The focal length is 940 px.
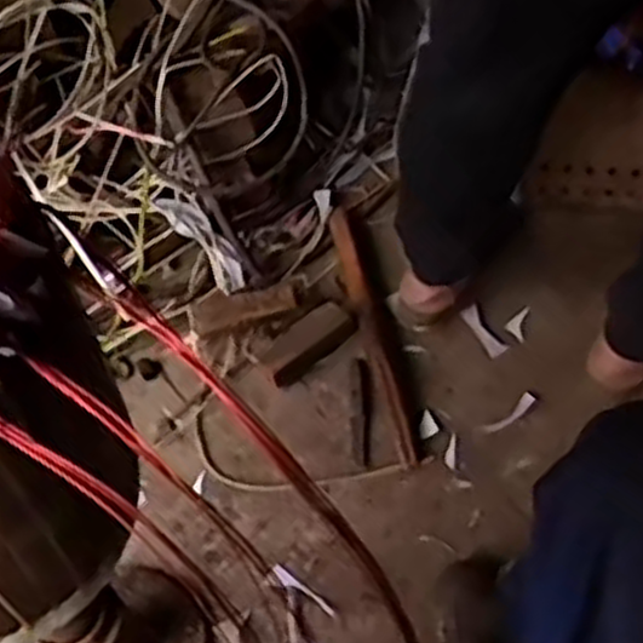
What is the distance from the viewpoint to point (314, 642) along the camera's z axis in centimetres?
97.8

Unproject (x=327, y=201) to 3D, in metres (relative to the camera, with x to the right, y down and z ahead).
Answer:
(0.009, -0.168, 1.325)

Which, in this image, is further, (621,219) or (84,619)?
(621,219)

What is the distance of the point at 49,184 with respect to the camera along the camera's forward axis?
1.246 metres

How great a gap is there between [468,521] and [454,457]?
0.082 m

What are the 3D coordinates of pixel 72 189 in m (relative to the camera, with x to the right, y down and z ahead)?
(-0.324, -0.171, 1.250)

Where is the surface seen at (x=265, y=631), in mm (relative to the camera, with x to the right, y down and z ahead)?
(-57, 319, 971)

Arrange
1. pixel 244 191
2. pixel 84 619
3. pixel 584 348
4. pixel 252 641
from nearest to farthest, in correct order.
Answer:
pixel 84 619 < pixel 252 641 < pixel 584 348 < pixel 244 191

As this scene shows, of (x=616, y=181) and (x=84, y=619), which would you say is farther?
(x=616, y=181)

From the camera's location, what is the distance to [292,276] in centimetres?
129.1

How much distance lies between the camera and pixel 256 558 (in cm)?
101.1

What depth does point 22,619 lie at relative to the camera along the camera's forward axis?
0.600 m

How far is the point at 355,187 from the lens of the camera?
1.368m

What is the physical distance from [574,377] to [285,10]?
0.669 meters

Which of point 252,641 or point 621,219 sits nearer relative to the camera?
point 252,641

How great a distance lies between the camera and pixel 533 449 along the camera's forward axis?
106.1cm

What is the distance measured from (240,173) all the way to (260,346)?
243 mm

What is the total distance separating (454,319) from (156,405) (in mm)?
390

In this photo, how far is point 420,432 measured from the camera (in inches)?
43.36

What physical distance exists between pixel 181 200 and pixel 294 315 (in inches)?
8.94

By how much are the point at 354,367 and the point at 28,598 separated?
63.1 cm

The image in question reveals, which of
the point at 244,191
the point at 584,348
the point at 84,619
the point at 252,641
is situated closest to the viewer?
the point at 84,619

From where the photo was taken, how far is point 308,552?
104.6 centimetres
